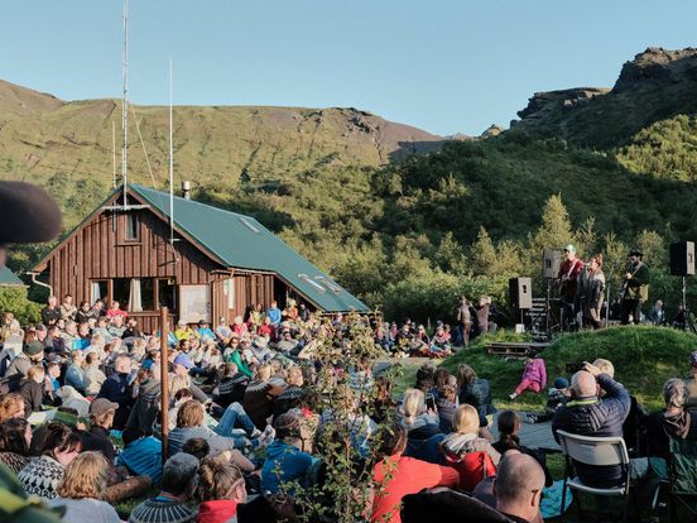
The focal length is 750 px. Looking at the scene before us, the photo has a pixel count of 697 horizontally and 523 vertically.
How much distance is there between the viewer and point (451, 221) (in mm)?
49555

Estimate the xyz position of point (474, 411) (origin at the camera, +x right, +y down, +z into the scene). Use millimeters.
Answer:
(982, 1169, 5830)

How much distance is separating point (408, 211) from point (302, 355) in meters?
38.1

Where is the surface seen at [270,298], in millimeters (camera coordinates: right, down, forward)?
(-2701, 1299, 26333)

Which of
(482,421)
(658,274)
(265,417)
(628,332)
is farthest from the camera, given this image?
(658,274)

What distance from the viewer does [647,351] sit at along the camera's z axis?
13.2m

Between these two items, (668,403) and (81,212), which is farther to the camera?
(81,212)

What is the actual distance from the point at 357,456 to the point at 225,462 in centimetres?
85

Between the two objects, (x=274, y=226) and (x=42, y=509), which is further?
(x=274, y=226)

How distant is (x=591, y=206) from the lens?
49737mm

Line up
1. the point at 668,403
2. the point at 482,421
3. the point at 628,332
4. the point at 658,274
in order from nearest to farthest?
the point at 668,403, the point at 482,421, the point at 628,332, the point at 658,274

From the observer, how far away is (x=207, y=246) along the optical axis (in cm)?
2409

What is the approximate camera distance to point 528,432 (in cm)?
1043

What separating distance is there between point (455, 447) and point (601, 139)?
249 ft

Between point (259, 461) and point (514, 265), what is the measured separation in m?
26.5

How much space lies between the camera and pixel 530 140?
63107 mm

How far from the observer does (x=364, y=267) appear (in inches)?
1453

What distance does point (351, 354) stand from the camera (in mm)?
4630

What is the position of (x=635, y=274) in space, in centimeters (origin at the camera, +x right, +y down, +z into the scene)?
(610, 28, 1571)

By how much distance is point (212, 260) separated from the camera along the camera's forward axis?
24.1m

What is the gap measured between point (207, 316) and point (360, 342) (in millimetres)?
19929

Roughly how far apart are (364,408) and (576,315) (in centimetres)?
1310

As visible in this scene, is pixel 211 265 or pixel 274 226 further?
pixel 274 226
